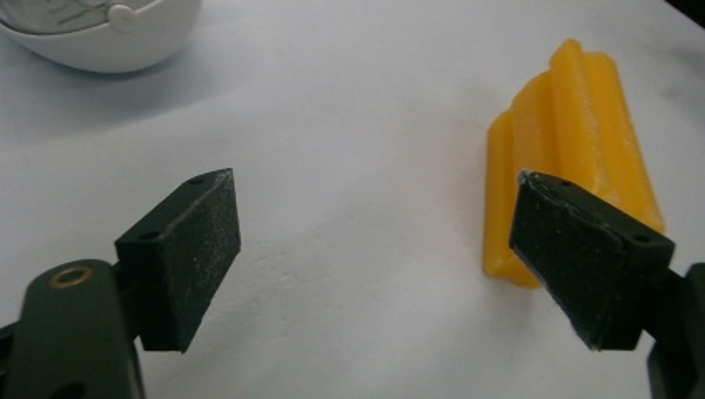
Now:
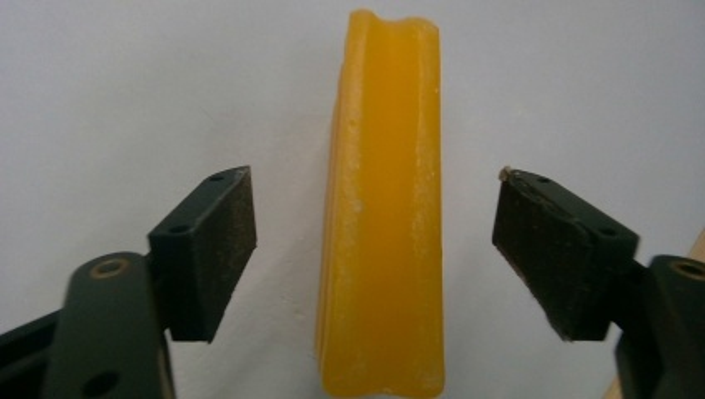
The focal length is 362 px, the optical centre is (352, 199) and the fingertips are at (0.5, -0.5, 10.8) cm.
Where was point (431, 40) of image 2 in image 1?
[611, 65]
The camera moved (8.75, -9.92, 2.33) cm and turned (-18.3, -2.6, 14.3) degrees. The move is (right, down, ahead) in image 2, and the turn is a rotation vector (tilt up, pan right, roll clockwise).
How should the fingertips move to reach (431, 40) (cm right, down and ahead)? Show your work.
Same point in image 1: (611, 65)
Lens distortion: small
Corrected for the turn = (611, 65) rotated by (18.3, 2.6, -14.3) degrees = (634, -186)
Parallax in y = -186 - 40 = -226 px
Pixels from centre = -186 - 199 = -385 px
Depth = (focal length * move down - pixels from centre * move ahead) / parallax = (362 * (-9.92) - (-385) * 2.33) / (-226) = (-3591.04 - (-897.05)) / (-226) = -2693.99 / (-226) = 11.9 cm
Right of the camera = (x - centre x) * depth / focal length = (431 - 352) * 11.9 / 362 = 2.6 cm
Down from the camera = (y - centre y) * depth / focal length = (40 - 199) * 11.9 / 362 = -5.2 cm
From the fingertips = (right, down, depth) - fingertips = (2.6, -5.2, 11.9) - (0.5, -0.5, 10.8) = (2.1, -4.7, 1.1) cm
Between the fingers? no
